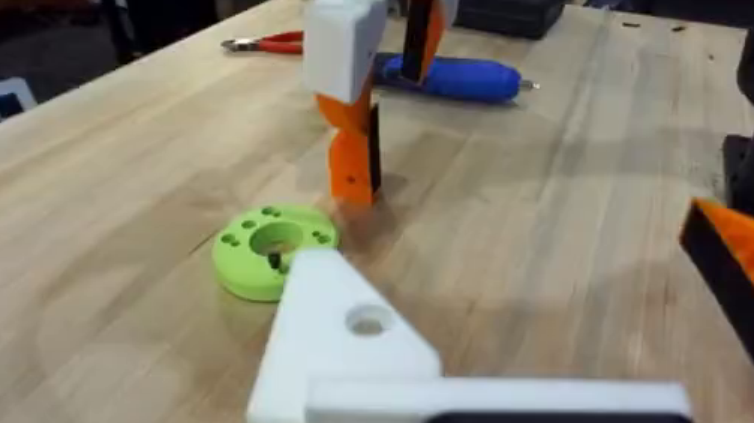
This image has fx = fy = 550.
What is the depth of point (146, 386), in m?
0.317
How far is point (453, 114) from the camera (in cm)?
59.9
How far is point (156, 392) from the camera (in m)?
0.314
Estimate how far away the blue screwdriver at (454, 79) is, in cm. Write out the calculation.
Real size ≈ 4.3 cm
Edges: (453, 98), (457, 59)
Apparent size = √((457 - 453)² + (98 - 59)²) = 39 px
Distance from the camera = focal length × real size / apparent size = 550 × 4.3 / 39 = 60.6 cm
